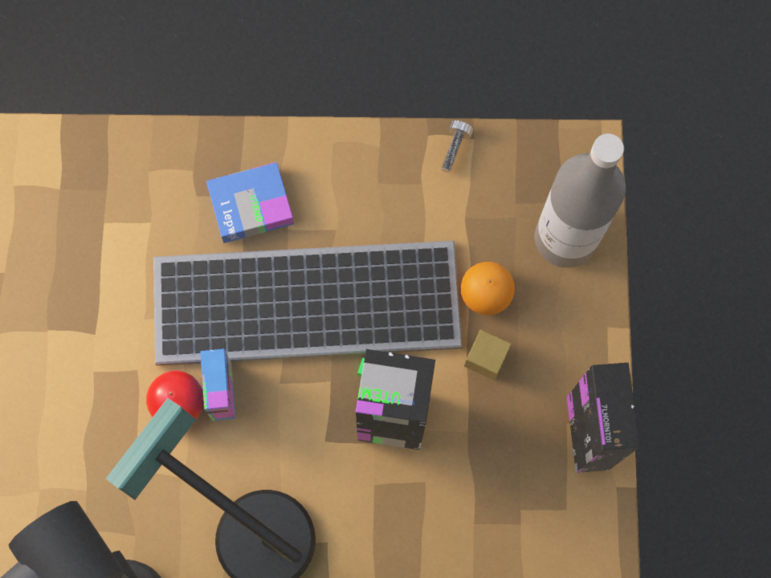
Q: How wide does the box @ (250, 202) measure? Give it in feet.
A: 0.3 feet
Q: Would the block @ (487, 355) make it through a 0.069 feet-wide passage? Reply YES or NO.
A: NO
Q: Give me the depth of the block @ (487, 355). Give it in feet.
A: 5.1 feet
